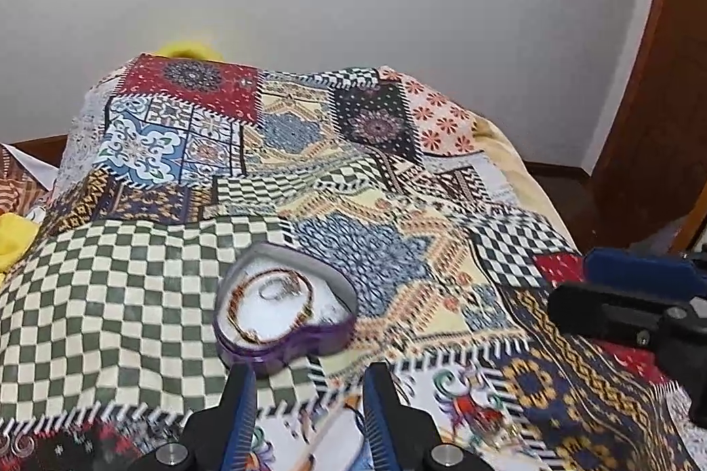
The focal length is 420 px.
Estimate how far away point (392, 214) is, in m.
0.422
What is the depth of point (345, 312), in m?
0.286
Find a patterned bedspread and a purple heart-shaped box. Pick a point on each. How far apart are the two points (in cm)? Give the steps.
Patterned bedspread: at (90, 362), depth ≈ 24.8 cm
Purple heart-shaped box: at (267, 359), depth ≈ 26.6 cm
Offset in the image plane ≈ 12.0 cm
Depth offset = 26.6 - 24.8 = 1.8 cm
Total distance = √(offset in the image plane² + depth offset²) = √(12.0² + 1.8²) = 12.1 cm
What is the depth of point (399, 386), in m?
0.244
